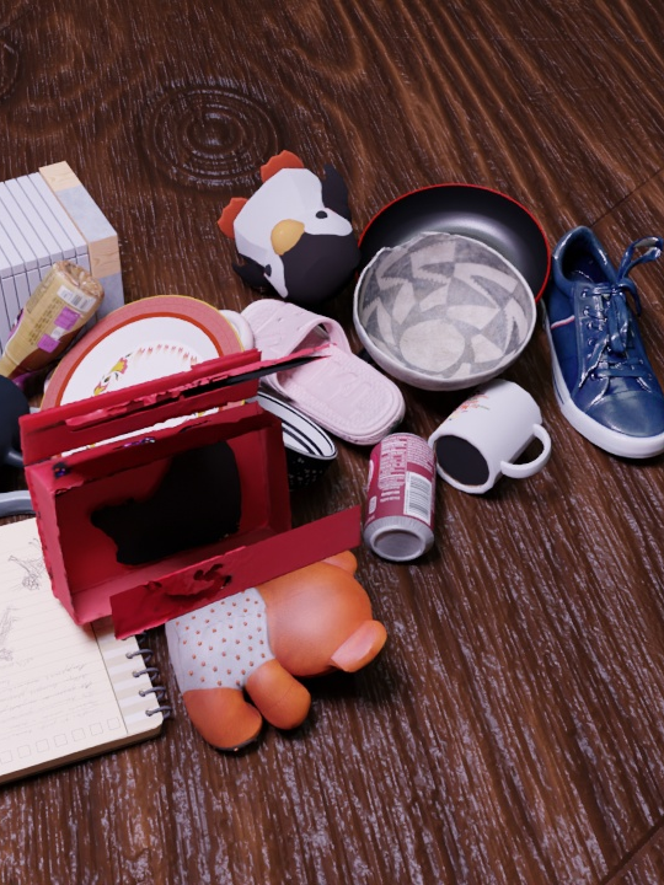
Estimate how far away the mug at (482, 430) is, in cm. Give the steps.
Endpoints: (435, 458), (541, 417)
Physical size ≈ 10.9 cm
Size in pixels = √((541 - 435)² + (458 - 417)²) = 114 px
Focal length ≈ 1130 px
Distance = focal length · physical size / size in pixels = 1130 · 10.9 / 114 = 108.0 cm
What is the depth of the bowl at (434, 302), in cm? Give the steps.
Endpoints: (353, 311), (536, 311)
Physical size ≈ 18.3 cm
Size in pixels = 536 - 353 = 183 px
Distance = focal length · physical size / size in pixels = 1130 · 18.3 / 183 = 113.0 cm
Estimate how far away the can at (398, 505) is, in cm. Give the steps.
Endpoints: (402, 432), (398, 562)
Physical size ≈ 12.1 cm
Size in pixels = √((402 - 398)² + (562 - 432)²) = 130 px
Distance = focal length · physical size / size in pixels = 1130 · 12.1 / 130 = 105.2 cm
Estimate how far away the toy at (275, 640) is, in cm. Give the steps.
Endpoints: (186, 712), (385, 628)
Physical size ≈ 17.9 cm
Size in pixels = √((385 - 186)² + (712 - 628)²) = 216 px
Distance = focal length · physical size / size in pixels = 1130 · 17.9 / 216 = 93.6 cm
